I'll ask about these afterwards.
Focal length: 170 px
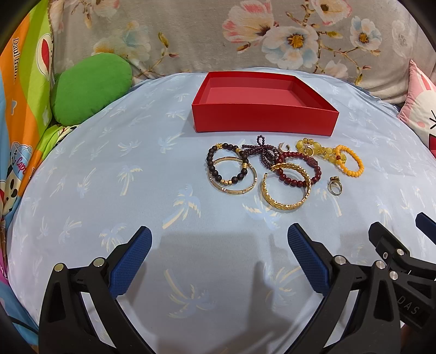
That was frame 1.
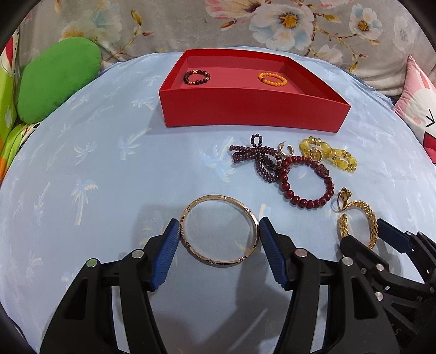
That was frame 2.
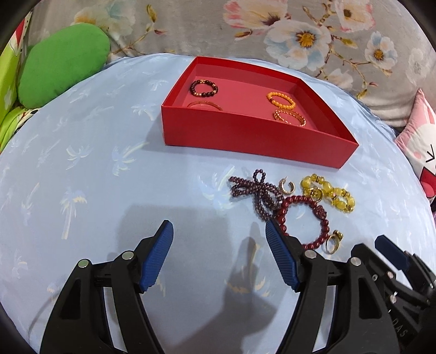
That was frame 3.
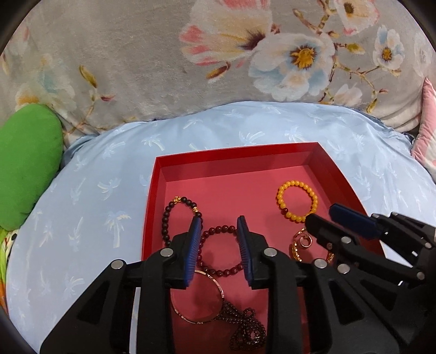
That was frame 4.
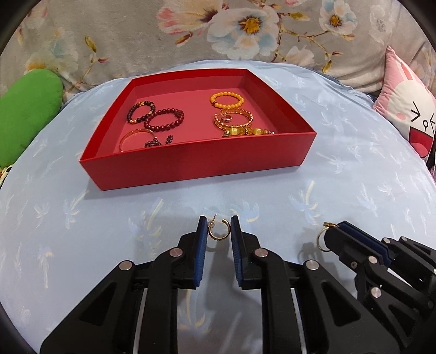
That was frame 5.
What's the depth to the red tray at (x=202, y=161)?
Looks like 5.9 inches.
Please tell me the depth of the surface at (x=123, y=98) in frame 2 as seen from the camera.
Roughly 9.4 inches.
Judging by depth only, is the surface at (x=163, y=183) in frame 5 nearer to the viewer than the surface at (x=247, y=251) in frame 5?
no
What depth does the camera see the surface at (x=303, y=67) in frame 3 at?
Maybe 17.1 inches.
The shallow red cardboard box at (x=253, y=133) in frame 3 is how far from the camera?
The depth is 6.2 inches.
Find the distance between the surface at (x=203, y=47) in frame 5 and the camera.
Close to 15.3 inches.
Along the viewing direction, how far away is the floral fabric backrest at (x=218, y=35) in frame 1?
Looks like 16.7 inches.
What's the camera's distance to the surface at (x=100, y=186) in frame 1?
7.9 inches.
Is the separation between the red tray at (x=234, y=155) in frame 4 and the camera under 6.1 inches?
no
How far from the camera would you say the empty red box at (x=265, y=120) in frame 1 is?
Roughly 9.2 inches from the viewpoint.
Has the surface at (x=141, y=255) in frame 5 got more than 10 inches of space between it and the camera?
no
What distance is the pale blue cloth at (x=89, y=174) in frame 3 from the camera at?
I'd estimate 5.5 inches.
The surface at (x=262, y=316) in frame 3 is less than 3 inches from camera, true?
no
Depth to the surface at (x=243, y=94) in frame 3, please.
About 11.2 inches from the camera.
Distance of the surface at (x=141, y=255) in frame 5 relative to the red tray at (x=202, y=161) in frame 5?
It's about 4.0 inches.
